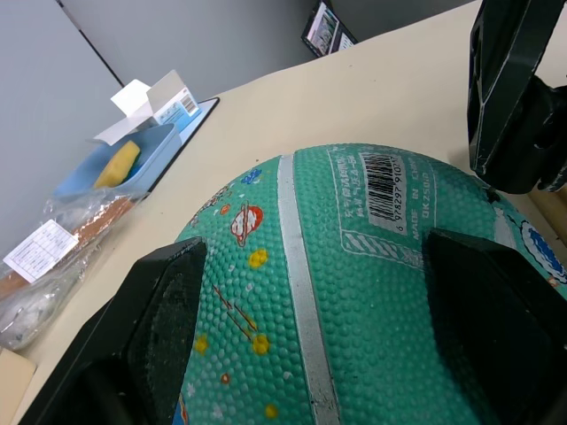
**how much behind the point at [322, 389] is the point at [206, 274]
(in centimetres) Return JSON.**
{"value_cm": 2.5}

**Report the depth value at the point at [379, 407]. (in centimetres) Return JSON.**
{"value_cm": 7.2}

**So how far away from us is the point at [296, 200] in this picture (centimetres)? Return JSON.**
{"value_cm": 10.5}

